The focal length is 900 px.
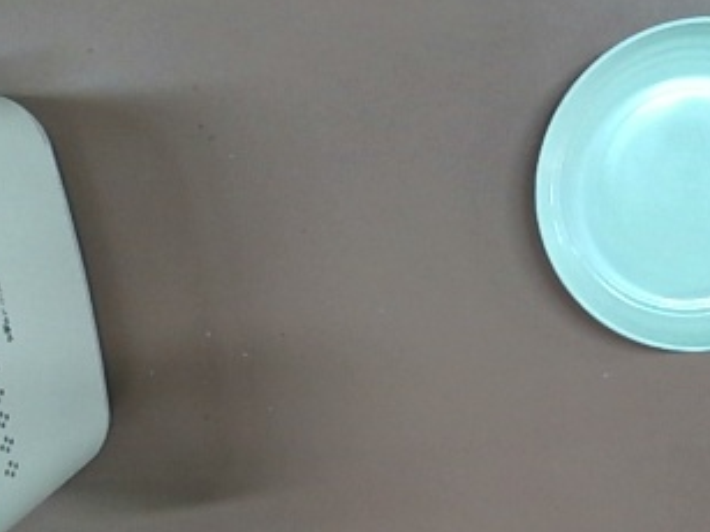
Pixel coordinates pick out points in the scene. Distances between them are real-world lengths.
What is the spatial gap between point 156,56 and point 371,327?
0.217 metres

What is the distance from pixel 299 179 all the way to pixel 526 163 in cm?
14.4

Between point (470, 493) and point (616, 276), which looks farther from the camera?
point (470, 493)

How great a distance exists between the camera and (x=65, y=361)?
0.542m

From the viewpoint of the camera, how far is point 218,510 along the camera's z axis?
617 mm

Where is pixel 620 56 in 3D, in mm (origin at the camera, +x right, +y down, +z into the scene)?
(159, -124, 530)

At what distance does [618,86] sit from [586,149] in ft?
0.136

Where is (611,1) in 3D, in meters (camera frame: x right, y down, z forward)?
(0.156, -0.160, 0.542)

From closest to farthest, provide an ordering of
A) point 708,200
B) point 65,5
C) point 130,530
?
point 708,200
point 65,5
point 130,530

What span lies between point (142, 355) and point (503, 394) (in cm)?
24.1

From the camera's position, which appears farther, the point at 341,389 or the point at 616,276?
the point at 341,389

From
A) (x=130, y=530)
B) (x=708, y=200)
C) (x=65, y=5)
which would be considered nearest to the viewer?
(x=708, y=200)

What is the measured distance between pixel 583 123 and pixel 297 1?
191 mm

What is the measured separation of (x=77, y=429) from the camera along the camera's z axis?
0.549m

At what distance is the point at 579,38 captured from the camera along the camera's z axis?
547 mm

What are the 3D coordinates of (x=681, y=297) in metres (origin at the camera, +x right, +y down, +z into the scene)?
(0.206, 0.020, 0.552)

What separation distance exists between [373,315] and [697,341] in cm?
20.6

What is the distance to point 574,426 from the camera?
580 mm

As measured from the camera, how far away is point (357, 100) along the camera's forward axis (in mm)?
568

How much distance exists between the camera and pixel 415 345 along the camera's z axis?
585 millimetres

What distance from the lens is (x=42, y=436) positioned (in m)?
0.504

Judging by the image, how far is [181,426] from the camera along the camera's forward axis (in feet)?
2.005

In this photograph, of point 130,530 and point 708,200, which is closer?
point 708,200
